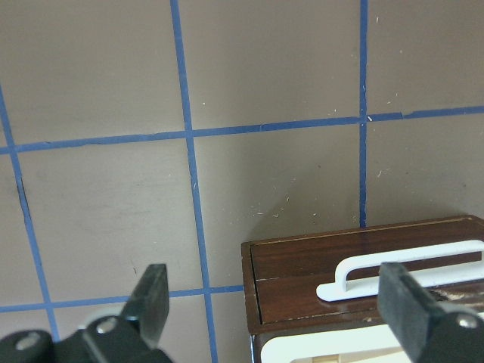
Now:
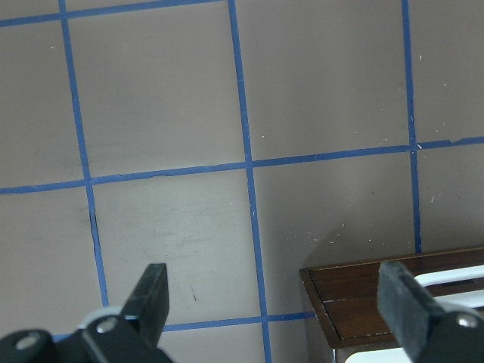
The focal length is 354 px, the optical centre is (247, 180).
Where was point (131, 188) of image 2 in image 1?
[60, 157]
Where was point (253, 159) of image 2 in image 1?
[194, 128]
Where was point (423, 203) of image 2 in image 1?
[370, 178]
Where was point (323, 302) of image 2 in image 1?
[255, 281]
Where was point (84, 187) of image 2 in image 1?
[8, 155]
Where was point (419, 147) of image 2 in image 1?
[369, 119]
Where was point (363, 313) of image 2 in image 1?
[291, 294]
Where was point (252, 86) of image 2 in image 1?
[191, 47]
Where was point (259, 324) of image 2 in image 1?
[202, 295]
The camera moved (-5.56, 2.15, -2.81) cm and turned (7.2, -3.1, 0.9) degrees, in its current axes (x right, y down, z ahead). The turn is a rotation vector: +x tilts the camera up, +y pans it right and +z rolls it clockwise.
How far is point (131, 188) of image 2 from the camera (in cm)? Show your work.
Match in image 1: (60, 157)
Lens distortion: small
With the camera's turn undone = (60, 157) rotated by (-7.2, 3.1, -0.9) degrees = (84, 204)
Shift in x = 84 - 131 = -47 px
Pixels from centre = 84 - 247 = -163 px
Depth = (focal length × move right - pixels from centre × move ahead) / shift = (354 × (-5.56) - (-163) × (-2.81)) / (-47) = (-1968.24 - 458.03) / (-47) = -2426.27 / (-47) = 51.6 cm
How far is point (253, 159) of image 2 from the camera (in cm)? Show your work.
Match in image 1: (194, 128)
Lens distortion: small
With the camera's turn undone = (194, 128) rotated by (-7.2, 3.1, -0.9) degrees = (213, 174)
Shift in x = 213 - 253 = -40 px
Pixels from centre = 213 - 247 = -34 px
Depth = (focal length × move right - pixels from centre × move ahead) / shift = (354 × (-5.56) - (-34) × (-2.81)) / (-40) = (-1968.24 - 95.54) / (-40) = -2063.78 / (-40) = 51.6 cm
